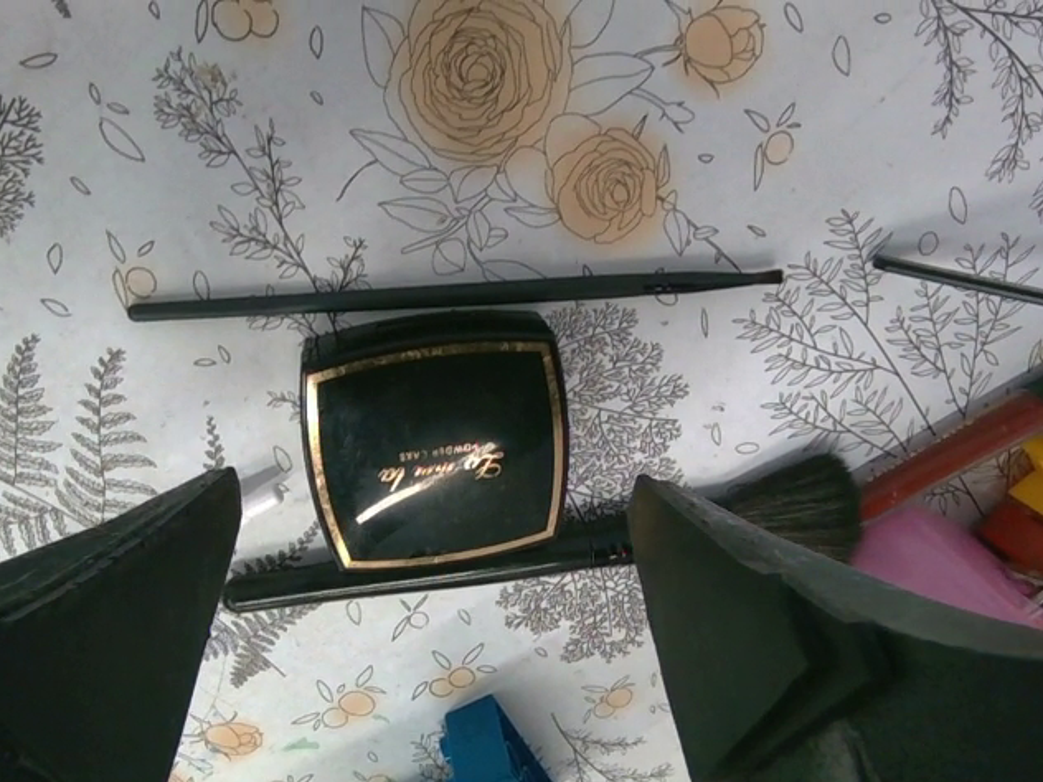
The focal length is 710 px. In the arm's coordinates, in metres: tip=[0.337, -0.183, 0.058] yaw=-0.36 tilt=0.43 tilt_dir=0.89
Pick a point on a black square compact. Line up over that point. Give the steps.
Black square compact: pixel (433, 403)
Spot straight below the gripper: (413, 429)
Offset right in the image ≈ 0.005 m
Offset up in the image ≈ 0.006 m
Image right, in the arm's axes = (cos(yaw), sin(yaw)) = (cos(-0.36), sin(-0.36)) = (0.936, -0.352)
Image up, in the arm's axes = (-sin(yaw), cos(yaw)) = (0.352, 0.936)
Move = offset right × image right + offset up × image up = 0.005 × (0.936, -0.352) + 0.006 × (0.352, 0.936) = (0.007, 0.004) m
Goal = tip + move = (0.337, -0.183) + (0.007, 0.004) = (0.344, -0.179) m
Distance to move = √(0.007² + 0.004²) = 0.008 m
Already lined up (within 0.02 m)? 0.008 < 0.02, so yes
